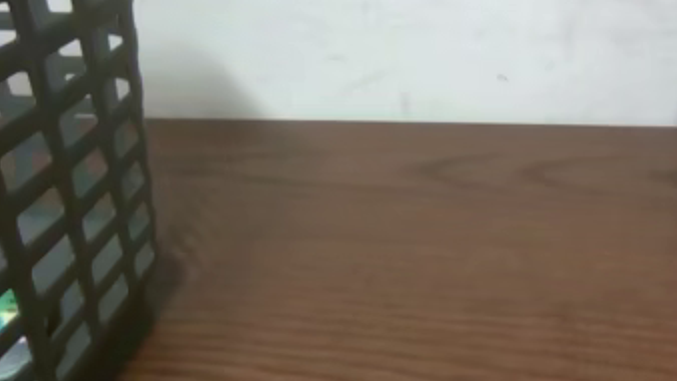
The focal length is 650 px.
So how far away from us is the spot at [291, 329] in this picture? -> It's about 14.4 inches away.
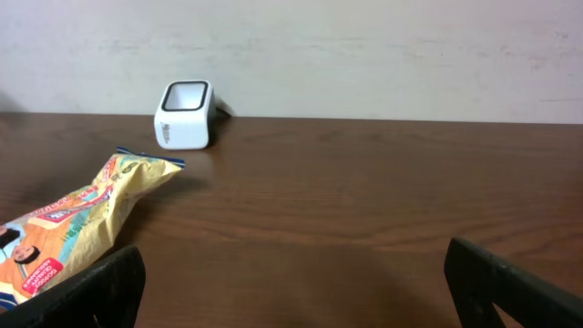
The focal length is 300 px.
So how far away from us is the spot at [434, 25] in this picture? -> It's about 20.0 inches away.
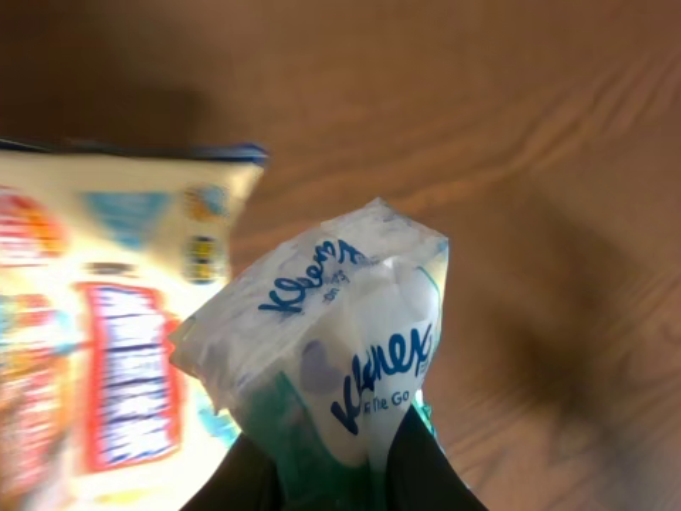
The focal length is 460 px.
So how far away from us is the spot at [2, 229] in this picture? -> It's about 6.8 inches away.
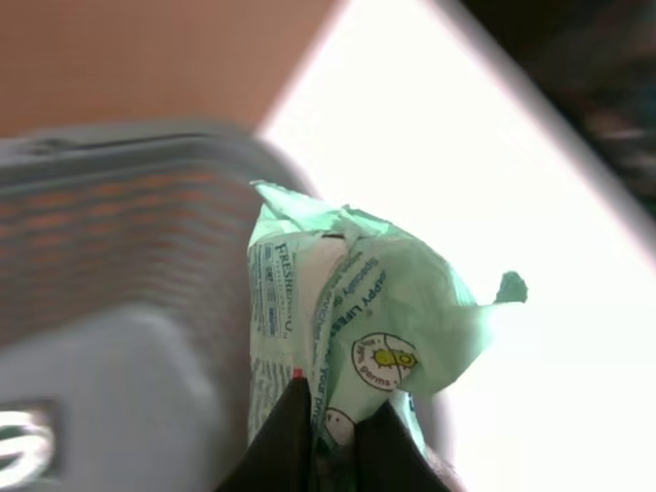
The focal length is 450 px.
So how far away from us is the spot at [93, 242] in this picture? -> It's about 13.7 inches away.
